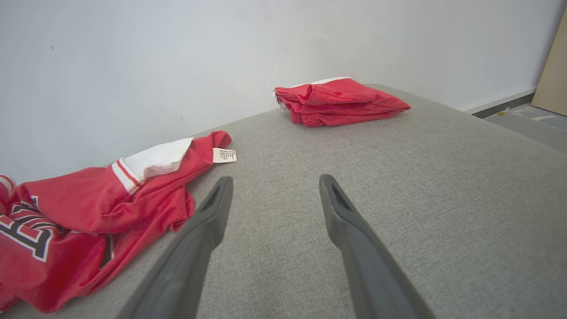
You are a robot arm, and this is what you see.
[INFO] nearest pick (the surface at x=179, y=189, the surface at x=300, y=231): The surface at x=300, y=231
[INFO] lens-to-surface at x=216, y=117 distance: 60.6 centimetres
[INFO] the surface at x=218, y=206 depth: 8.8 centimetres
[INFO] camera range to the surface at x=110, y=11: 44.3 centimetres
